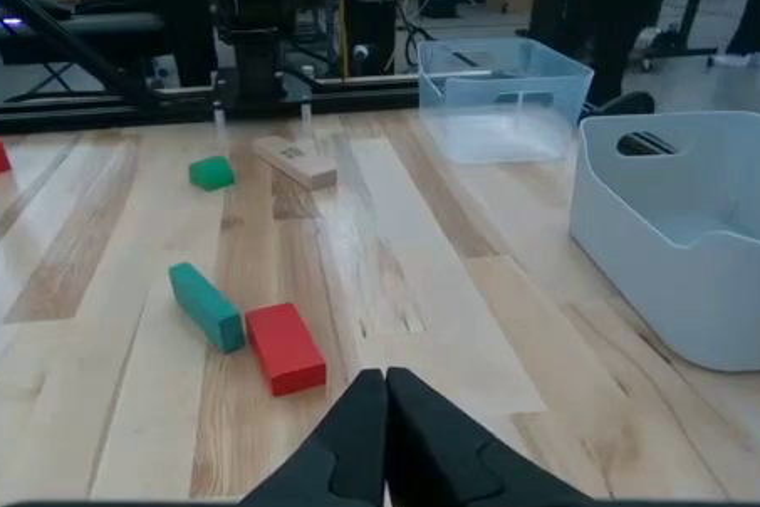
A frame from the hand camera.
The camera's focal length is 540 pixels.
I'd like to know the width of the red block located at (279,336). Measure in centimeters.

3.1 cm

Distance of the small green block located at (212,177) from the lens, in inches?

20.0 in

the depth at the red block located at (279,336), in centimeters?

30.5 cm

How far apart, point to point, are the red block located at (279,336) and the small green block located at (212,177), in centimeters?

25.7 cm

